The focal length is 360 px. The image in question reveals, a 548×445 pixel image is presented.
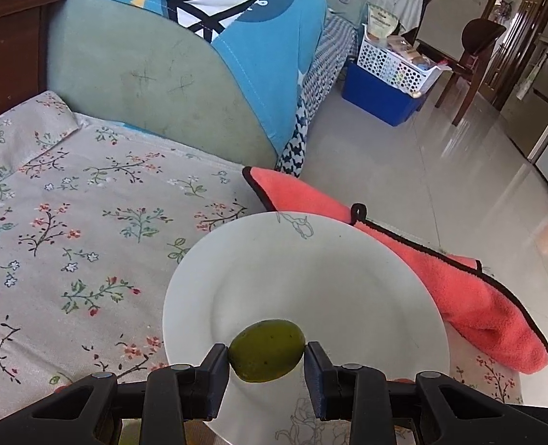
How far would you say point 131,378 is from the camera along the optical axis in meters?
0.179

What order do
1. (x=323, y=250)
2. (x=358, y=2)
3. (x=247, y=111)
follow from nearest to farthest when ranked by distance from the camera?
(x=323, y=250), (x=247, y=111), (x=358, y=2)

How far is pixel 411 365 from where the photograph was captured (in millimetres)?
226

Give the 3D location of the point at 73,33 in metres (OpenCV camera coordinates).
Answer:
(-0.230, -0.230, 0.333)

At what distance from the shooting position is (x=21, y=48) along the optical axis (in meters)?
0.294

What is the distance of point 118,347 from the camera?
0.191m

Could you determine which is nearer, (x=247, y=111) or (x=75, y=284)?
(x=75, y=284)

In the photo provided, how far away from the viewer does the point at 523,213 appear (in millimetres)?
1501

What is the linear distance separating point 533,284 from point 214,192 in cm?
124.8

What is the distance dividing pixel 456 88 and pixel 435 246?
2.197 m

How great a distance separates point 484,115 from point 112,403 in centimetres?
384.0

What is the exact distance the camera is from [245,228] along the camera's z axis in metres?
0.277

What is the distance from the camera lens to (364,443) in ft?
0.201

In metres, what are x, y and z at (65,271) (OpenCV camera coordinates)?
(-0.146, 0.030, 0.222)

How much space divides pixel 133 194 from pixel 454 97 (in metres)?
2.796

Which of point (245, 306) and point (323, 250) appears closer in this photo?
point (245, 306)

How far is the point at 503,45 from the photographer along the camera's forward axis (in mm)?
3763

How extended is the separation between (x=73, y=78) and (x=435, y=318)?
46.1 centimetres

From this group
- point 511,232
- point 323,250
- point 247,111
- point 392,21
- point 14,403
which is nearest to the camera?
point 14,403

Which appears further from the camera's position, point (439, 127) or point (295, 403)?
point (439, 127)

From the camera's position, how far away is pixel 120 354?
188 mm

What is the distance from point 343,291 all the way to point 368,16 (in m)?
1.613

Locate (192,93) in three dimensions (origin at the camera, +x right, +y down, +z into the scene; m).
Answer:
(-0.085, -0.139, 0.360)
